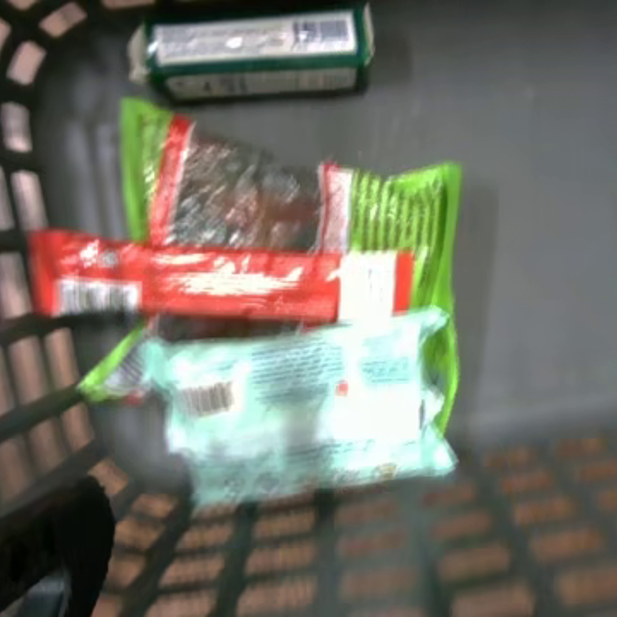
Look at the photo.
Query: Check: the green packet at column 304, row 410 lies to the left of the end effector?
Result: Yes.
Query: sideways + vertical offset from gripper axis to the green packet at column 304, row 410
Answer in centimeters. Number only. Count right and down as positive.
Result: -3.7, 7.3
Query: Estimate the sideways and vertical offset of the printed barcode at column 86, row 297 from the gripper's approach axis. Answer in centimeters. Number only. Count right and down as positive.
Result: -12.4, 2.3
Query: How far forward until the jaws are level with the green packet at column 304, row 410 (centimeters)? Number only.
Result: 12.6
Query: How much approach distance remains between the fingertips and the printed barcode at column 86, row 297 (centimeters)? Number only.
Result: 13.5
